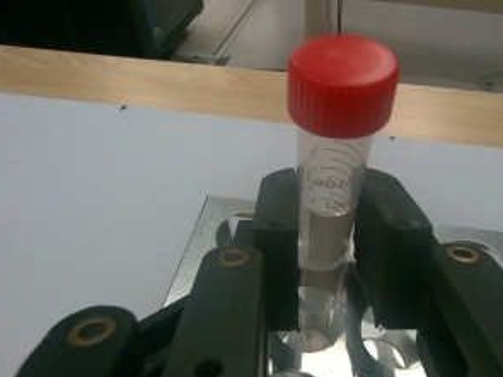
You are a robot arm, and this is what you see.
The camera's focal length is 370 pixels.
1. would the red cap be more than 0.04 metres across
Write 1 for yes and 0 for no.
0
2. Estimate how far from the lens the red cap is. (in metres)
0.059
